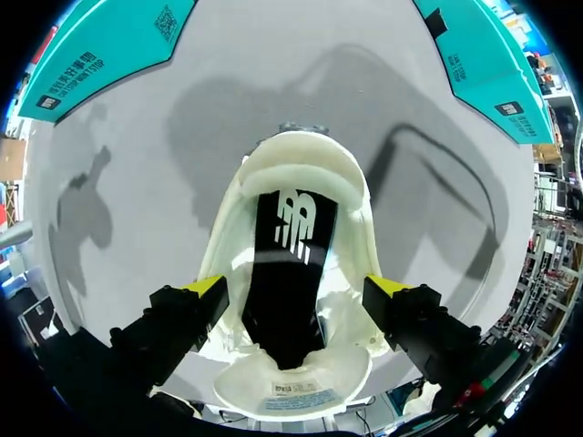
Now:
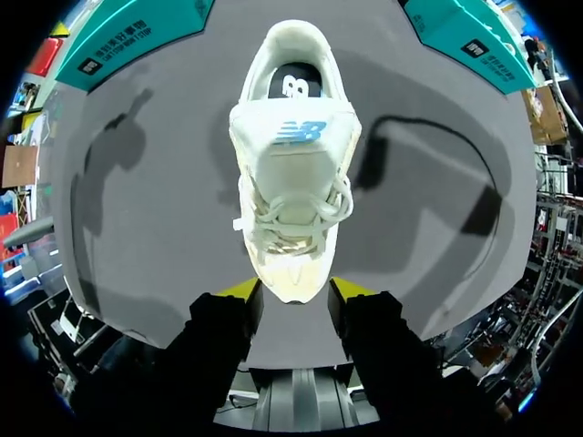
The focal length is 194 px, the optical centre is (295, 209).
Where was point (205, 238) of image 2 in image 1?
hidden
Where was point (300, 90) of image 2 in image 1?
[303, 213]
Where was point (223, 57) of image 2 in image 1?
[194, 112]
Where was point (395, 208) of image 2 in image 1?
hidden
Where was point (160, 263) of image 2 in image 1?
hidden
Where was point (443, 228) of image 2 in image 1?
hidden
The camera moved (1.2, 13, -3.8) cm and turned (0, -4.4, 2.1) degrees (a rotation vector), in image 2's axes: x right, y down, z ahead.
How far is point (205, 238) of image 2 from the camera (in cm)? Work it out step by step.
Same point in image 1: hidden, so can't triangulate
Depth by eye ≈ 23.9 cm
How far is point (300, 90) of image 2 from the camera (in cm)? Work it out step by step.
Same point in image 1: (303, 213)
Lens distortion: too large to triangulate
Depth by eye ≈ 18.2 cm
